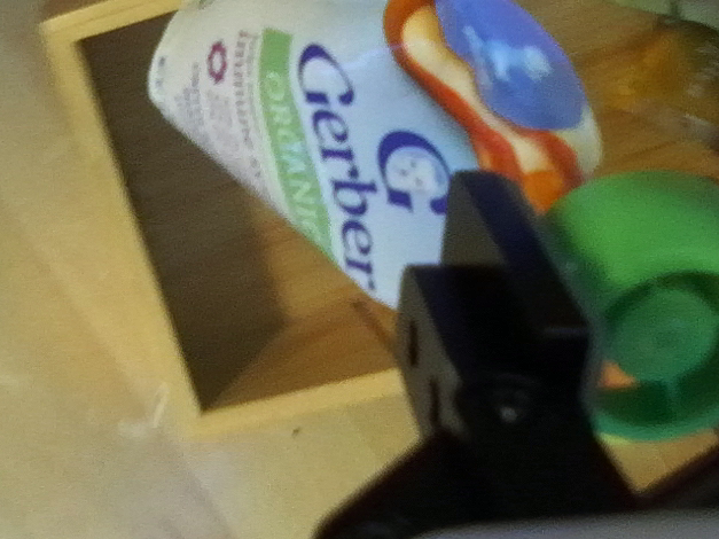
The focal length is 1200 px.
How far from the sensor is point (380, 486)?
0.123 metres

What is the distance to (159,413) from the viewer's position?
0.400 m

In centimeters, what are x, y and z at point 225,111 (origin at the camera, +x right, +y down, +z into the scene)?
(-2.4, -2.8, 21.0)

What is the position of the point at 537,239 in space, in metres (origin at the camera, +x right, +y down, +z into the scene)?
(0.022, -0.004, 0.160)

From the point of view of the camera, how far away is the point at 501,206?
0.545 ft

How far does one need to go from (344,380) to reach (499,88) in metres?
0.185

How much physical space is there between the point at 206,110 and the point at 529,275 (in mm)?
87

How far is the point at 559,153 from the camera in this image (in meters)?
0.168

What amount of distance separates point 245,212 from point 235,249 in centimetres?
1.2

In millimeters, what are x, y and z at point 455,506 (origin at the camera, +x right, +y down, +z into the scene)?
(9, 23, 119)

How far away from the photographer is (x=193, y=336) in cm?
38.2

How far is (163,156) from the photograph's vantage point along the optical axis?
1.204 feet

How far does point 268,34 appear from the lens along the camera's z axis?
0.655 feet

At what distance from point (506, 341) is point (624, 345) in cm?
1.8

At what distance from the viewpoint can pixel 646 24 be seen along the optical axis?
1.291 ft

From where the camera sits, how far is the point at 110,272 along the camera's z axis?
1.254 feet

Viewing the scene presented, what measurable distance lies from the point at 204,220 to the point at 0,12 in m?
0.090

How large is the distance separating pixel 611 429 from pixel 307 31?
0.079 meters
